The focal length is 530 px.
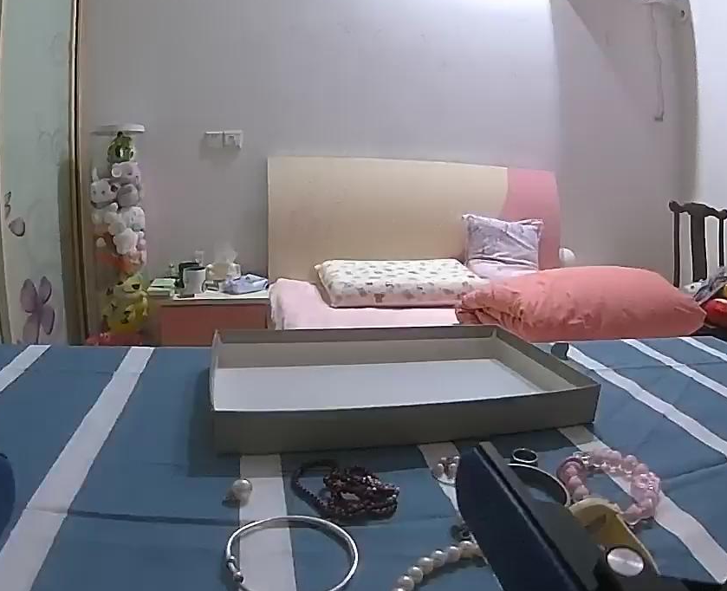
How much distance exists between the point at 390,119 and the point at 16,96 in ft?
5.29

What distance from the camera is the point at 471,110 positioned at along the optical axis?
247.8cm

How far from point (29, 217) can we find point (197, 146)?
2.817 feet

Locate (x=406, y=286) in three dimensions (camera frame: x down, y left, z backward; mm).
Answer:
(-35, -166, -2035)

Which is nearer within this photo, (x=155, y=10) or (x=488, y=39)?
(x=155, y=10)

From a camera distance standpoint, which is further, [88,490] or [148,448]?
[148,448]

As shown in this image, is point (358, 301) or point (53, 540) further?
point (358, 301)

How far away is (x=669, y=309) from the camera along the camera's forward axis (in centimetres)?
139.7

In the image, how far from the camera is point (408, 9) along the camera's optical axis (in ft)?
7.63

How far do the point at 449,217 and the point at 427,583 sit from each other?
230.4 cm

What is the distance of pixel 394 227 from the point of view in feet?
7.90

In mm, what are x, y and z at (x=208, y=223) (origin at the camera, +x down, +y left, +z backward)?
(-327, 685, -2295)

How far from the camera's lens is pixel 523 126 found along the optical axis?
2552 mm

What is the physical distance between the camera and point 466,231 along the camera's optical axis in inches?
97.16

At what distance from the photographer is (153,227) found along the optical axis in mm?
2241

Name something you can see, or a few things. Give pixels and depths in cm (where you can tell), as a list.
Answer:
- empty grey tray (401, 425): 37.5 cm
- pink bead bracelet (622, 467)
- loose pearl (241, 490): 29.9 cm
- silver bangle (292, 561)

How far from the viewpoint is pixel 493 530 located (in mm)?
93

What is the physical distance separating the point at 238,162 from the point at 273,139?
0.19 metres
